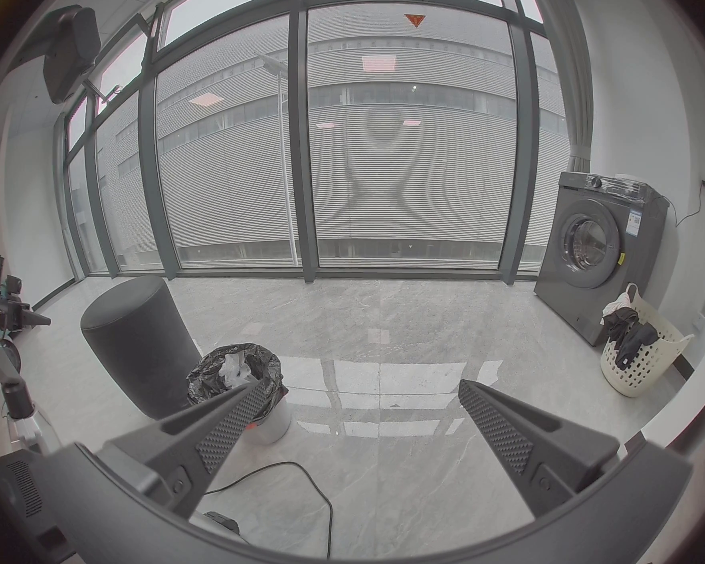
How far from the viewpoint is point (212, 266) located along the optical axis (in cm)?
169.0

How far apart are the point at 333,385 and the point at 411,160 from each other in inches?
51.16

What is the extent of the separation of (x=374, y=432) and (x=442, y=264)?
124.9cm

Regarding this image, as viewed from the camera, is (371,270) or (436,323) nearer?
(436,323)

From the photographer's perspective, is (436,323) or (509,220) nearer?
(436,323)

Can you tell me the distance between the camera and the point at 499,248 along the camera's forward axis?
1349 mm

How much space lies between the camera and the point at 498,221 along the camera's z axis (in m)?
1.26

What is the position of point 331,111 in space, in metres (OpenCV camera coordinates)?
(-0.138, -1.051, 1.055)

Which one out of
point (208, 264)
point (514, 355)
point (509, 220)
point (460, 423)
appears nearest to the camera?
point (460, 423)

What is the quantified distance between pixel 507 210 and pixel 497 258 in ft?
1.23

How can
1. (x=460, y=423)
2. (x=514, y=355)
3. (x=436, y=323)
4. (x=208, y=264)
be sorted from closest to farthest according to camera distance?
(x=460, y=423) < (x=514, y=355) < (x=436, y=323) < (x=208, y=264)

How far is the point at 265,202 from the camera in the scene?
4.482ft

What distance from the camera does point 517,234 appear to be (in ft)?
3.79

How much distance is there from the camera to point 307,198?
127.8 cm

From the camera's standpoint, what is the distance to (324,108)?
1048 millimetres

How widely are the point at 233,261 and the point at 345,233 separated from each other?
101.3 cm

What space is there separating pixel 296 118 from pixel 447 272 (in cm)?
141.4

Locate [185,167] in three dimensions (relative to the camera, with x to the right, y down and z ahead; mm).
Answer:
(-1380, -928, 1275)

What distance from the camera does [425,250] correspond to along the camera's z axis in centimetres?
142.6

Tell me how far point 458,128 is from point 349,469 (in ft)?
5.63

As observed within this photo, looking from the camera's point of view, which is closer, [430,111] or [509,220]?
[430,111]

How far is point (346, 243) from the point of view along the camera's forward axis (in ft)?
4.81

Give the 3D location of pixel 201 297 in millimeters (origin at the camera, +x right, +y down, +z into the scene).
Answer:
(-1119, 116, 1329)
